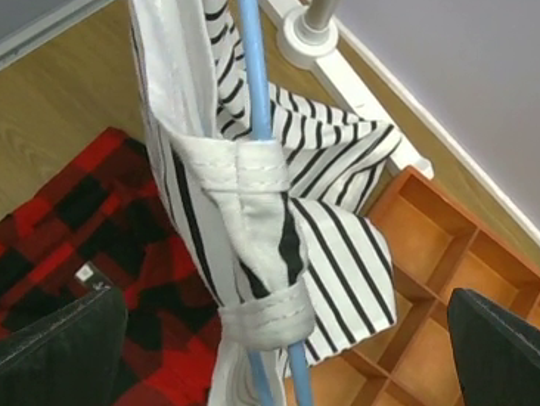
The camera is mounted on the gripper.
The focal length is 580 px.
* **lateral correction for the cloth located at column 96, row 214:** Left
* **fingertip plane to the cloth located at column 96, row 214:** 22.7 cm
